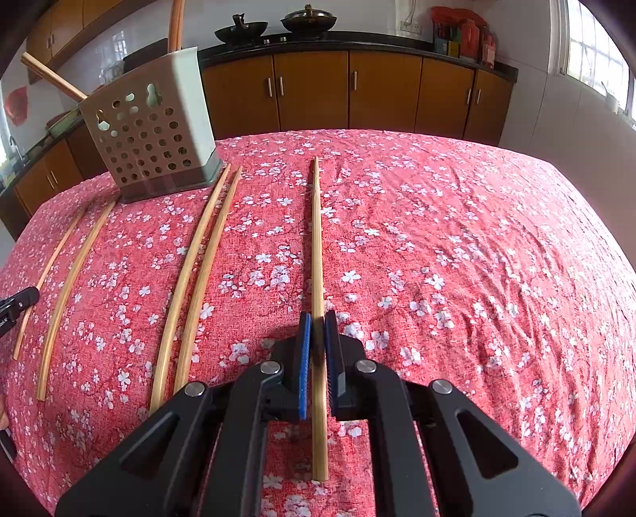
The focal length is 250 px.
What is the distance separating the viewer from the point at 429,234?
17.0 centimetres

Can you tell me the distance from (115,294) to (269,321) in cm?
12.8

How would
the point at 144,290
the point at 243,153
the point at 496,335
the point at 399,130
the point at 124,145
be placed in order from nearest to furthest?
the point at 496,335
the point at 144,290
the point at 124,145
the point at 243,153
the point at 399,130

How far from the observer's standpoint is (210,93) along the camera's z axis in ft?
3.11

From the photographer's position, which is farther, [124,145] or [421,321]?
[124,145]

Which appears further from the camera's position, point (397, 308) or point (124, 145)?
point (124, 145)

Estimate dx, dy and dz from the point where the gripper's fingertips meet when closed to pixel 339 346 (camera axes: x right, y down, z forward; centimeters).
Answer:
(0.7, -0.4, -4.3)

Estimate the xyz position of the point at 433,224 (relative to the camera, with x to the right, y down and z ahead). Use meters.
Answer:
(0.091, -0.026, 0.177)

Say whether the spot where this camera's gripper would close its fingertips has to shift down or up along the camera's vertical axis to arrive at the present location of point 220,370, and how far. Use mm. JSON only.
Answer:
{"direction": "down", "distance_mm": 21}

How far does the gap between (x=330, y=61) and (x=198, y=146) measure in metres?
1.13

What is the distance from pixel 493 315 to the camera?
12.1 centimetres

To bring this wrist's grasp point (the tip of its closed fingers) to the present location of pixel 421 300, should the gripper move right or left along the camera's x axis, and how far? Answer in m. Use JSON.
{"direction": "right", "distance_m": 0.060}

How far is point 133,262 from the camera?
0.521ft

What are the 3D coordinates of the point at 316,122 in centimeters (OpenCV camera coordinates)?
(-0.6, -72.6, 117.1)

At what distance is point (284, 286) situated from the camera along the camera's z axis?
143 mm

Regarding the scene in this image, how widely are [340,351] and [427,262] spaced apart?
99 mm

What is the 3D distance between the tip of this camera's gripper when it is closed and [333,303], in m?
0.01

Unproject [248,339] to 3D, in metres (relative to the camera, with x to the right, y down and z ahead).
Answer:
(-0.036, 0.043, 0.122)

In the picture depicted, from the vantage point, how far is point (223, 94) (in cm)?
96.9

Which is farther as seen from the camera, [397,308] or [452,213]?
[452,213]

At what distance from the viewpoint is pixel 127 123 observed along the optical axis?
149mm

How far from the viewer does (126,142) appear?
0.16 meters

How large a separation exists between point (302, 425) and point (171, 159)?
0.24m

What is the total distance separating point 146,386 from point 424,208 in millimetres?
236

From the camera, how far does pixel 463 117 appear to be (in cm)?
112.9

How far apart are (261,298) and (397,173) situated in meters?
0.18

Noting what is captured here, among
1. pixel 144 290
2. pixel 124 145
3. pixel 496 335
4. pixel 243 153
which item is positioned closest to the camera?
pixel 496 335
